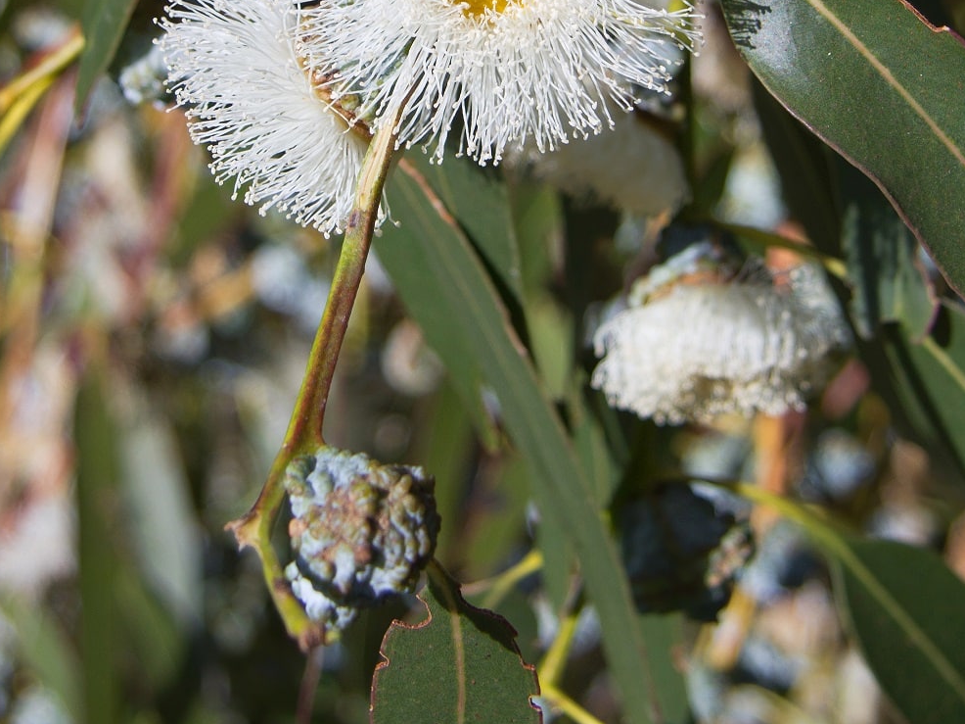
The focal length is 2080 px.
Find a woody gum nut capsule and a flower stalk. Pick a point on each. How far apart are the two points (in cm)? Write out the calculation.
Woody gum nut capsule: at (356, 532), depth ≈ 23.0 cm
Flower stalk: at (316, 387), depth ≈ 22.9 cm
Gap in the image plane ≈ 1.7 cm
Depth gap = 23.0 - 22.9 = 0.1 cm
Total distance = sqrt(gap in the image plane^2 + depth gap^2) = sqrt(1.7^2 + 0.1^2) = 1.7 cm
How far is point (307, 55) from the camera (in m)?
0.254
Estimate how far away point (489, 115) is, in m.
0.247
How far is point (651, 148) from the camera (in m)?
0.310
